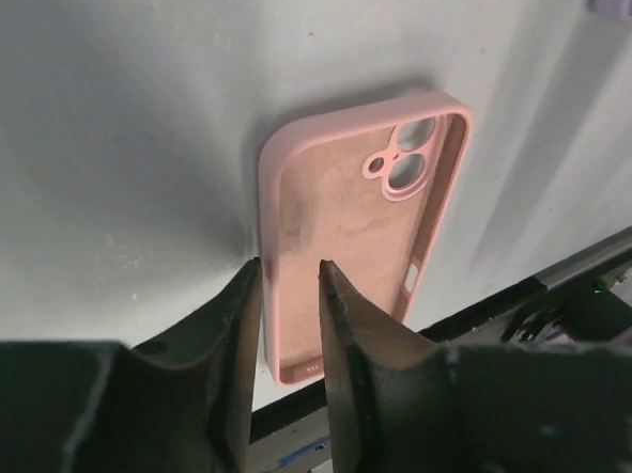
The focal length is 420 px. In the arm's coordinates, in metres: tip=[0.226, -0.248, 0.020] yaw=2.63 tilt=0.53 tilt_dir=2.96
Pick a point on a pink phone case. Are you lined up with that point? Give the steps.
Pink phone case: at (334, 205)
Where the gripper would land: (281, 260)
Error right in the picture ~ 0.024 m
Error up in the picture ~ 0.015 m
Picture right, in the arm's axes = (cos(yaw), sin(yaw)) = (cos(2.63), sin(2.63)) = (-0.872, 0.490)
Picture up, in the arm's axes = (-sin(yaw), cos(yaw)) = (-0.490, -0.872)
Move = error right * picture right + error up * picture up = 0.024 * (-0.872, 0.490) + 0.015 * (-0.490, -0.872) = (-0.028, -0.001) m
Goal = tip + move = (0.226, -0.248) + (-0.028, -0.001) = (0.198, -0.249) m
Distance to move = sqrt((-0.028)**2 + (-0.001)**2) = 0.028 m
Lined up (within 0.02 m)? 0.028 >= 0.02, so no
